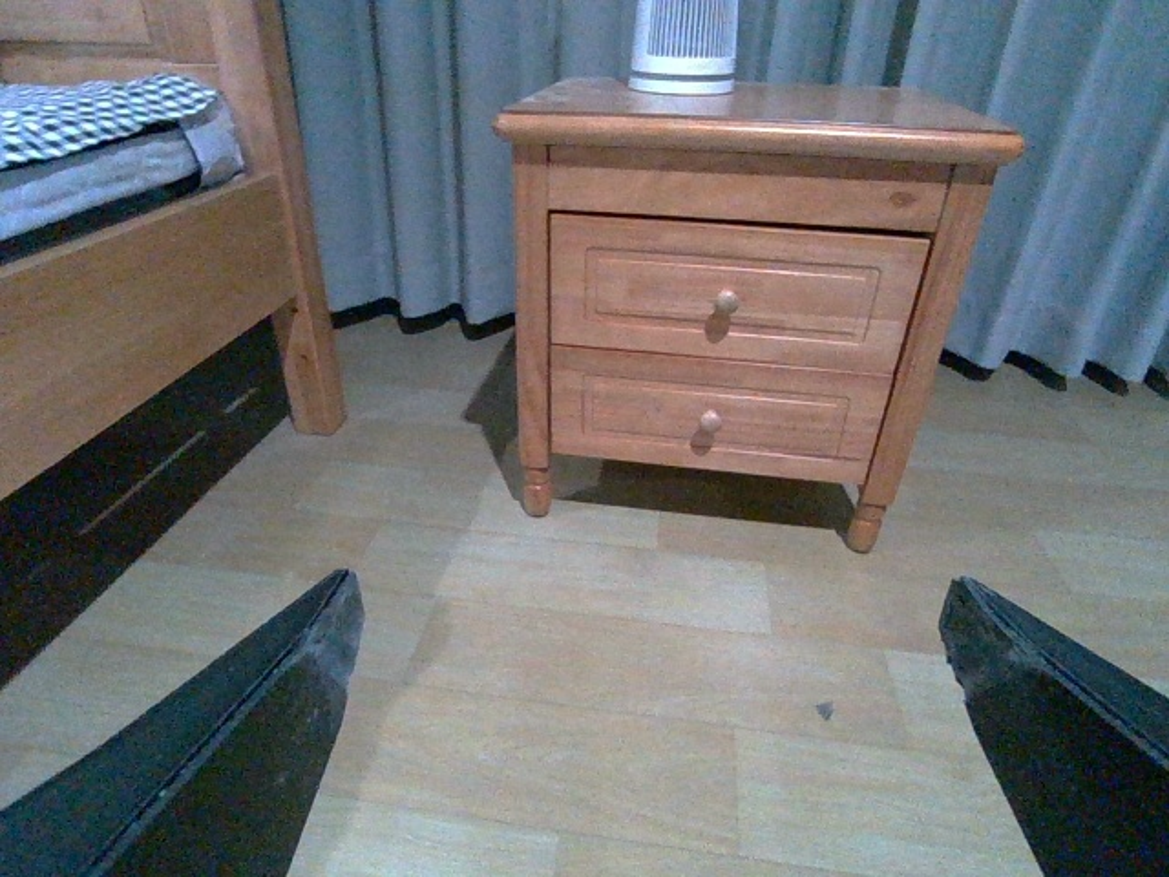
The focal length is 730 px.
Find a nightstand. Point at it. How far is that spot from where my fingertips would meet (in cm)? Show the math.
Where the fingertips would meet: pixel (647, 602), depth ≈ 10.2 cm
Nightstand: pixel (740, 265), depth ≈ 72.9 cm
Ahead = object depth − fingertip depth = 72.9 − 10.2 = 62.7 cm
Right of the fingertips ≈ 14.8 cm
Down from the fingertips ≈ -20.5 cm
Distance = √(ahead² + right² + down²) = √(62.7² + 14.8² + (-20.5)²) = 67.6 cm
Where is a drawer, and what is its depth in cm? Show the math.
Pixel: (813, 300)
Edges: (550, 277), (912, 307)
Apparent size = √((912 − 550)² + (307 − 277)²) = 363 px
True size ≈ 36.6 cm
Depth = focal length × true size ÷ apparent size = 730 × 36.6 ÷ 363 = 73.6 cm
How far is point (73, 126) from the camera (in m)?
0.647
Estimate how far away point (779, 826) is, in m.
0.591
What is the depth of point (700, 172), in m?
0.683
